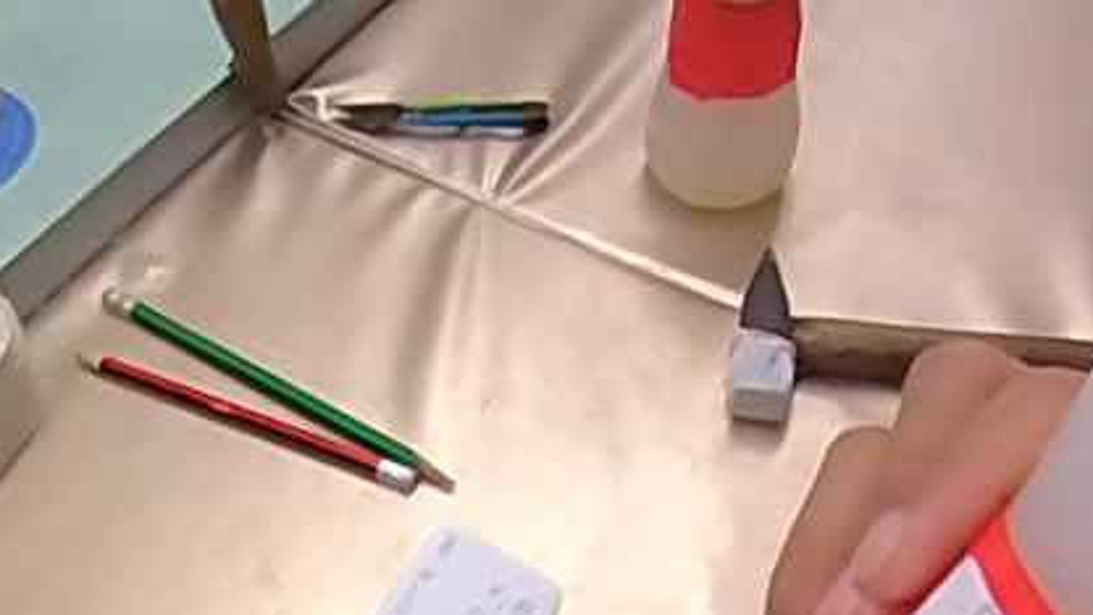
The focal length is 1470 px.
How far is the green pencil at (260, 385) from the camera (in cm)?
57.2
